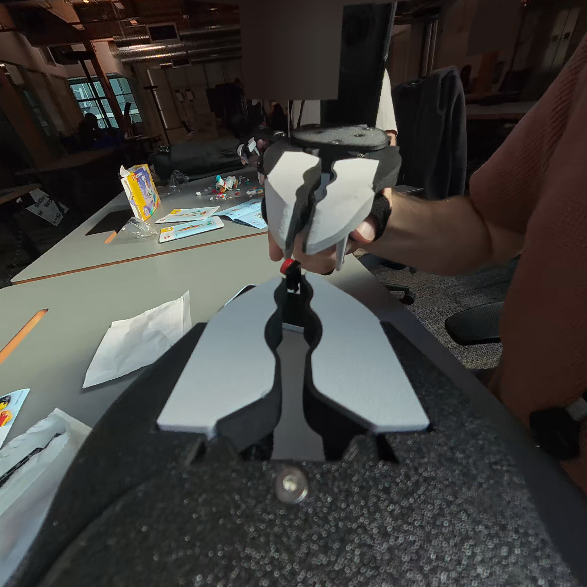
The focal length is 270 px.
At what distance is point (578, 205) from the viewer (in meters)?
0.185

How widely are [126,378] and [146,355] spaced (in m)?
0.035

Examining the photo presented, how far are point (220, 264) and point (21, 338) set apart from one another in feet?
1.122

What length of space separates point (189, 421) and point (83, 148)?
21.165 feet

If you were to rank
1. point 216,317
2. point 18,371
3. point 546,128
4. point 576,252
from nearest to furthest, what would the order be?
point 216,317
point 576,252
point 546,128
point 18,371

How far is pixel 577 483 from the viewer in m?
0.194

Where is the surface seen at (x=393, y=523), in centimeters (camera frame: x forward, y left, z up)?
(4.5, -1.6, -3.8)

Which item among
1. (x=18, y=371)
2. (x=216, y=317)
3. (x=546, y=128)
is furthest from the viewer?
(x=18, y=371)

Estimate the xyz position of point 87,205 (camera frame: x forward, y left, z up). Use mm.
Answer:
(3825, 2875, 1226)

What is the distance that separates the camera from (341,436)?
2.73 inches

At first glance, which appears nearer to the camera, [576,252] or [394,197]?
[576,252]

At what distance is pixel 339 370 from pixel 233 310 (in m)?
0.045

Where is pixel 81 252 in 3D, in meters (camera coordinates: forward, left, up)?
(0.740, 0.574, 0.112)

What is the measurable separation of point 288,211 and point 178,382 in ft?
0.314

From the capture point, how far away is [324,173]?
20.4cm

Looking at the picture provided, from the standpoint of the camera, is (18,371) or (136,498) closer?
(136,498)

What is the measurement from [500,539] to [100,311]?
0.573 meters

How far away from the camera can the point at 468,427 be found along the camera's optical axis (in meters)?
0.063

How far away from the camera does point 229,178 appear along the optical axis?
43.68 inches

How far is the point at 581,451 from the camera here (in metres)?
0.179

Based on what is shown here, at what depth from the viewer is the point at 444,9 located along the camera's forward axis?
4553 millimetres

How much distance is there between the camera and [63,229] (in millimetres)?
3561

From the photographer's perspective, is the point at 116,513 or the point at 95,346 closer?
the point at 116,513
